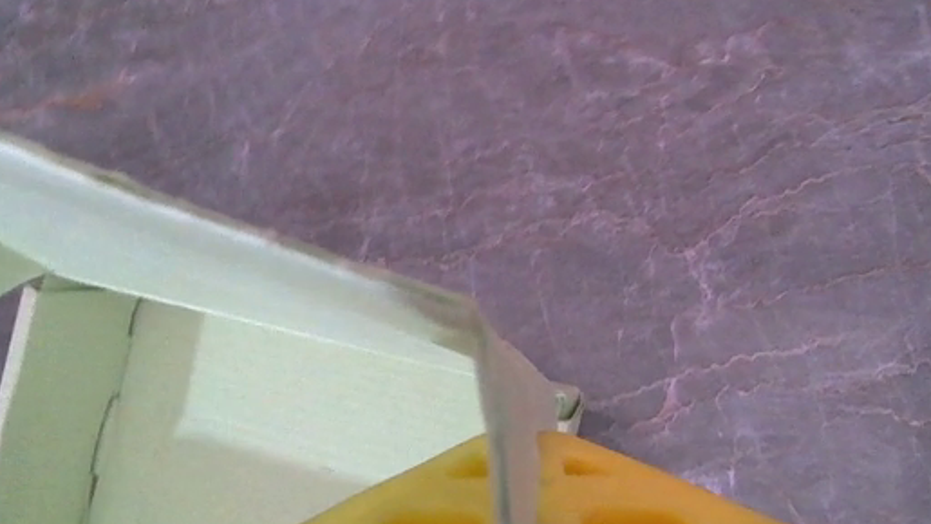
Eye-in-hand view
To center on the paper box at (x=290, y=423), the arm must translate left.
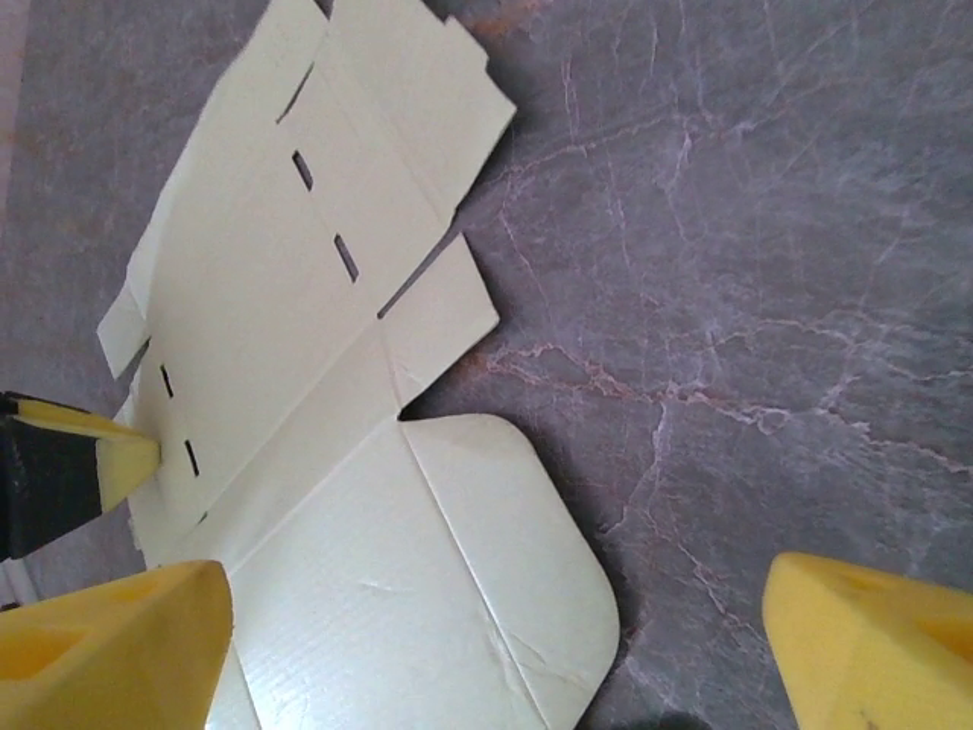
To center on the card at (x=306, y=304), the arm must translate left.
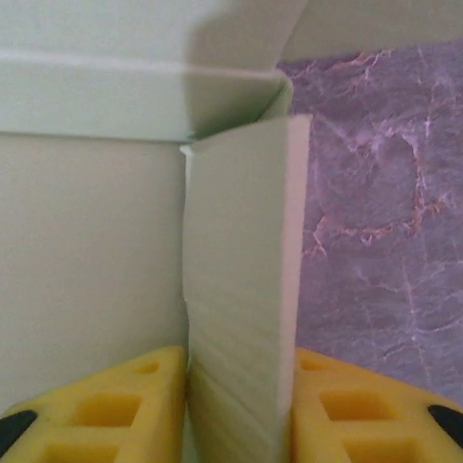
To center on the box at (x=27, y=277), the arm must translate left.
